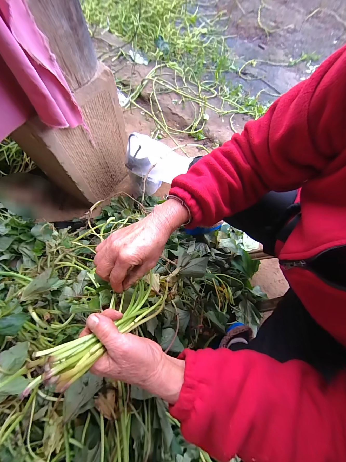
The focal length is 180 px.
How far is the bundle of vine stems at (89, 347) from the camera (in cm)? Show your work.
Endpoints: (22, 392), (167, 291)
Physical size ~ 22.6 cm
Size in the image = sqrt((167 - 22)**2 + (392 - 291)**2) = 177 px
Distance = focal length * physical size / size in the image = 180 * 22.6 / 177 = 23.0 cm
